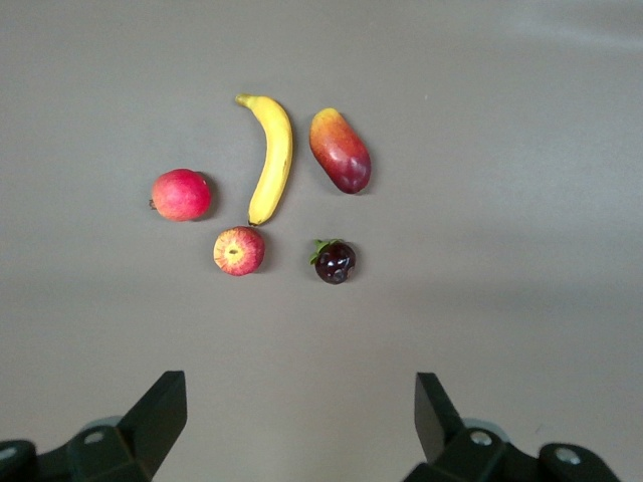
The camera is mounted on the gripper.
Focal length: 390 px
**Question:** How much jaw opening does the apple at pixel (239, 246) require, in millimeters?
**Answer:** Maybe 71 mm.

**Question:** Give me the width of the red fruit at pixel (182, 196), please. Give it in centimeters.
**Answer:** It's about 7.8 cm across.

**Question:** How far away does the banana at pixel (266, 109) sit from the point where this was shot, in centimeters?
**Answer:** Roughly 54.0 cm.

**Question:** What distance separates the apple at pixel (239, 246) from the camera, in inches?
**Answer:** That's 21.1 in.

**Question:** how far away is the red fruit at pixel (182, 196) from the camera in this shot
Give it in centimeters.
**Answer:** Around 53.3 cm.

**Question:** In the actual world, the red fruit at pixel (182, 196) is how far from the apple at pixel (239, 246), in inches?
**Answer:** 4.1 in or so.

